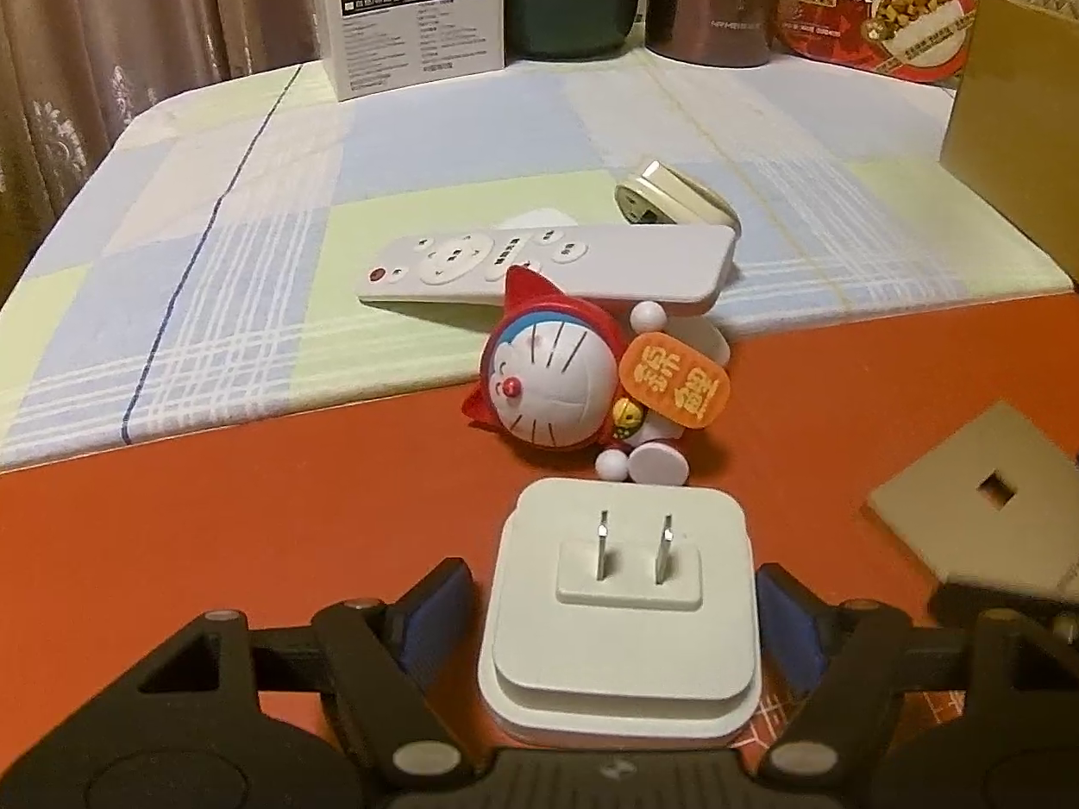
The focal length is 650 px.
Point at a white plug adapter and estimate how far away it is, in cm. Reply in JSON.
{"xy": [618, 631], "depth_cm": 12.2}
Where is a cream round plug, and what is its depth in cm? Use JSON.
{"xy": [668, 196], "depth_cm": 23.3}
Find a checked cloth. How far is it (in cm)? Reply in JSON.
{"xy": [203, 260], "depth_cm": 26.2}
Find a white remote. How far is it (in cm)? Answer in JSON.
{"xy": [548, 265], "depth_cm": 20.4}
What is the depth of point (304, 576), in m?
0.164
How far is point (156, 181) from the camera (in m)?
0.324
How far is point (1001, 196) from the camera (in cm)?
32.7
